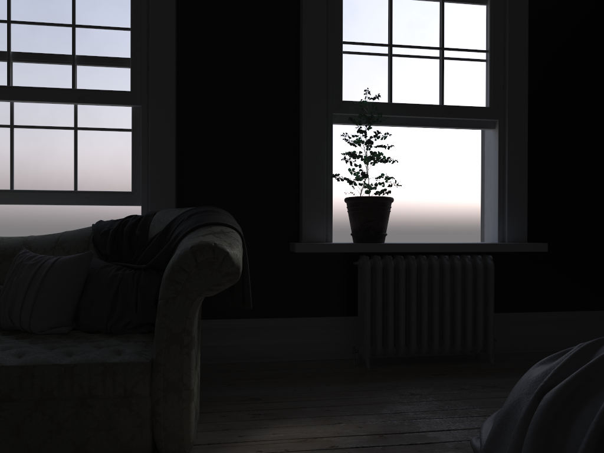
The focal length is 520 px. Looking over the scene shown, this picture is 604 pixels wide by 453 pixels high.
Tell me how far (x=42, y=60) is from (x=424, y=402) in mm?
3429

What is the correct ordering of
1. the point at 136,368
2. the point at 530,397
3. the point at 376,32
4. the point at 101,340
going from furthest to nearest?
1. the point at 376,32
2. the point at 101,340
3. the point at 136,368
4. the point at 530,397

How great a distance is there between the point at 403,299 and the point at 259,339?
1.13 metres

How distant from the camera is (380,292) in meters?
3.77

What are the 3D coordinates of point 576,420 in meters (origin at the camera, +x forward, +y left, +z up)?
(1.52, -0.80, -0.53)

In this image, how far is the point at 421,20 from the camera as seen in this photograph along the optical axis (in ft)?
13.5

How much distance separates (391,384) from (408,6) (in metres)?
2.88

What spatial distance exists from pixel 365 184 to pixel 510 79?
1.45 metres

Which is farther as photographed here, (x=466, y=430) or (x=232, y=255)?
(x=466, y=430)

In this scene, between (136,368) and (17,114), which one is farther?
(17,114)

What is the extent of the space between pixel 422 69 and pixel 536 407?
312cm

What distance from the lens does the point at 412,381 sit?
346 cm

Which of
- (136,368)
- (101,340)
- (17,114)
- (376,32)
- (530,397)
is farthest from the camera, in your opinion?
(376,32)

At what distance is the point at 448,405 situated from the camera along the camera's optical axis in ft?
9.81

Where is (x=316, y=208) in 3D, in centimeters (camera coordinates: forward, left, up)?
(395, -11, 21)

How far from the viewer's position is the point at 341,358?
161 inches

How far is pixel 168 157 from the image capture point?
3.77 meters

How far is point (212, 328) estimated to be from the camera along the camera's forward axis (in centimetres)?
394

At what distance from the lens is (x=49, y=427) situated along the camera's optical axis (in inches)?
86.9

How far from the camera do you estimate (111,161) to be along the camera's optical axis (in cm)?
382

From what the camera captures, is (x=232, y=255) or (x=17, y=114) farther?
(x=17, y=114)

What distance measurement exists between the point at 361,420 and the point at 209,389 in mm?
1051

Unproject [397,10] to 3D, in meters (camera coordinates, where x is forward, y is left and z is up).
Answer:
(4.09, -0.75, 1.77)
